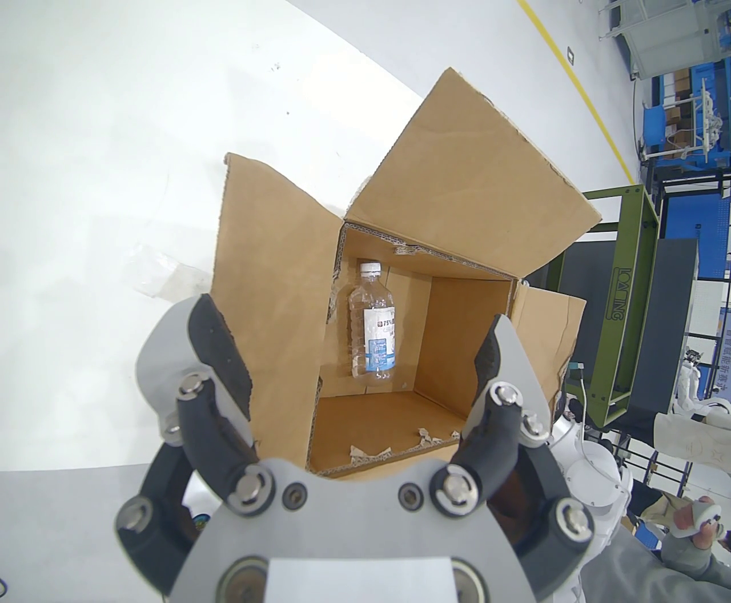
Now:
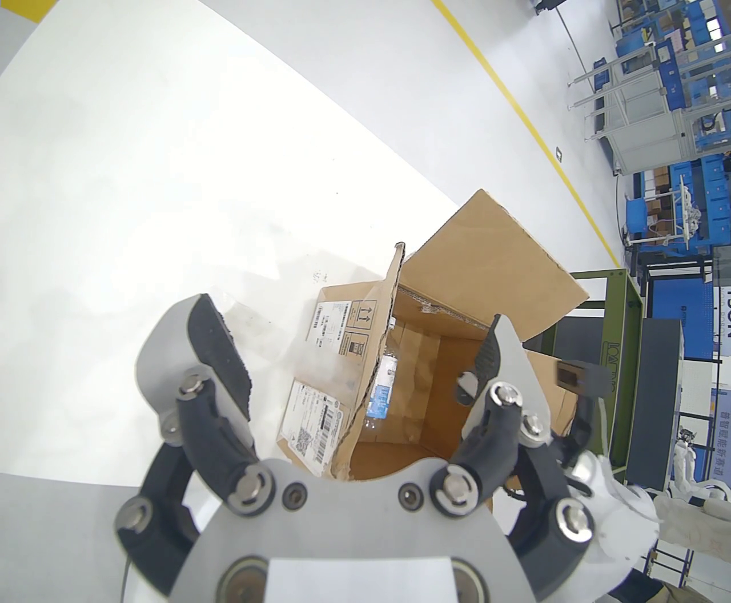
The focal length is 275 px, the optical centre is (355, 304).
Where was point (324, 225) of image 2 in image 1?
[276, 157]
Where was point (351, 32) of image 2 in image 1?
out of view
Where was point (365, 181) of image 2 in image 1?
[324, 94]
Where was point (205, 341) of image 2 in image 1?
on the gripper
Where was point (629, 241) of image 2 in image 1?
[645, 155]
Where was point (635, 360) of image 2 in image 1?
[647, 285]
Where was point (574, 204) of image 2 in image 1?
[588, 114]
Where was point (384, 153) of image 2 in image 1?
[345, 53]
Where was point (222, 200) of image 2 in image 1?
[136, 139]
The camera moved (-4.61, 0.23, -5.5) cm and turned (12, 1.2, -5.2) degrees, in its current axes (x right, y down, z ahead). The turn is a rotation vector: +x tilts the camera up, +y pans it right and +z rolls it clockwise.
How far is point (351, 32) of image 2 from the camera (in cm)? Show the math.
Same point in image 1: out of view, so can't triangulate
Estimated depth ≈ 117.9 cm
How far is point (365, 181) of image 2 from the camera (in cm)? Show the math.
Same point in image 1: (324, 94)
Lens distortion: too large to triangulate
Estimated depth ≈ 47.0 cm
